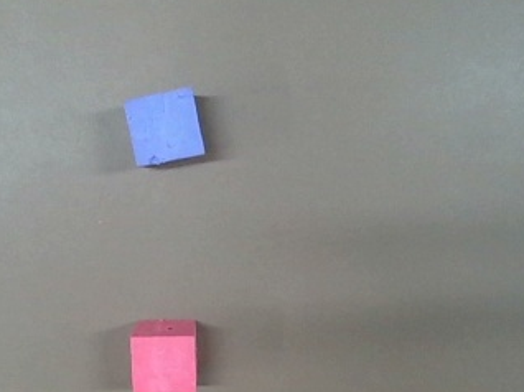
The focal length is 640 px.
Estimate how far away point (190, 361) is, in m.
0.596
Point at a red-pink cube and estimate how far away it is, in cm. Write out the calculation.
Position in the image: (163, 361)
Edge pixels: (131, 359), (196, 359)
Size in pixels = 196 - 131 = 65 px
Real size ≈ 6.1 cm
Depth = focal length · real size / size in pixels = 640 · 6.1 / 65 = 60.1 cm
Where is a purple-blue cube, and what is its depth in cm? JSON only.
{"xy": [163, 127], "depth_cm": 56.0}
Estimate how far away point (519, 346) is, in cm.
64.4
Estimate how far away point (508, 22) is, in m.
0.593
